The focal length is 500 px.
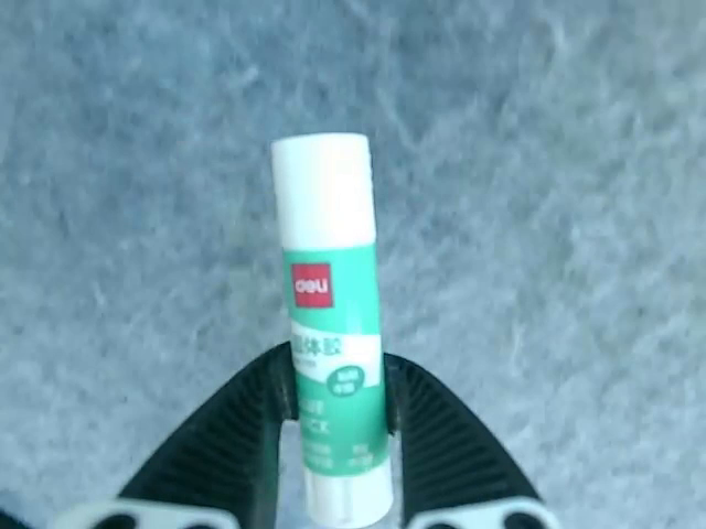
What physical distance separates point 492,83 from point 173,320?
0.127 meters

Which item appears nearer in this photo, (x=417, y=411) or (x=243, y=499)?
(x=243, y=499)

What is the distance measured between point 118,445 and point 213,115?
0.135 meters

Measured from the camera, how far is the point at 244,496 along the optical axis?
0.268 ft

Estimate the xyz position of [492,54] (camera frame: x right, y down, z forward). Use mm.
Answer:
(34, -57, 135)

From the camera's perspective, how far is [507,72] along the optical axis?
13.7 centimetres

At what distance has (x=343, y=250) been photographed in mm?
108

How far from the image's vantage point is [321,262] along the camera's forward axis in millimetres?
108

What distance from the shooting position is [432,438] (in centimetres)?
9.5

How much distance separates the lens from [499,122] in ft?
0.468

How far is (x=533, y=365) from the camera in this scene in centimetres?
17.5

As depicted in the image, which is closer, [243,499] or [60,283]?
[243,499]

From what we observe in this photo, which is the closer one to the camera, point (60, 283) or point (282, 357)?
point (282, 357)

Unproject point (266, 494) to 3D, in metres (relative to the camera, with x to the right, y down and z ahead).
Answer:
(-0.018, 0.041, 0.088)

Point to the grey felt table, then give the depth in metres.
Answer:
(574, 165), 0.147 metres

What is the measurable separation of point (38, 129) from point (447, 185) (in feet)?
0.400

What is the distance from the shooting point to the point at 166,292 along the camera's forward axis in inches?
6.57

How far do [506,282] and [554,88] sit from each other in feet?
0.197
